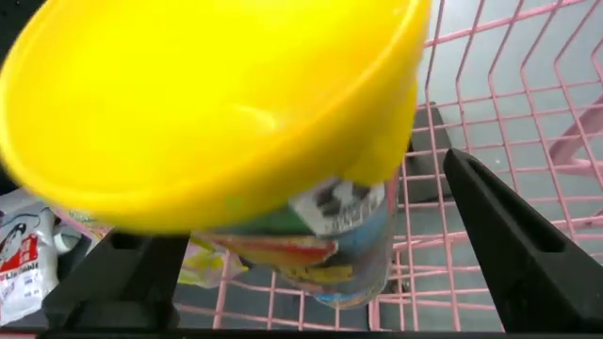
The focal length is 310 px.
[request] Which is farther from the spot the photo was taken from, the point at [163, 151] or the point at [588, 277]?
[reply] the point at [588, 277]
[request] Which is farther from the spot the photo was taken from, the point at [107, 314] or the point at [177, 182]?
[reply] the point at [107, 314]
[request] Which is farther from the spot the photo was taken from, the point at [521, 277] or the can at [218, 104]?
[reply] the point at [521, 277]
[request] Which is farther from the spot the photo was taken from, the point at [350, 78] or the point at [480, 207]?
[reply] the point at [480, 207]
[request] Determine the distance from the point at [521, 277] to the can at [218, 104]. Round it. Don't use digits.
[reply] eight centimetres
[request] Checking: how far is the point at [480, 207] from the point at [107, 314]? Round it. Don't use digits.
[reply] ten centimetres
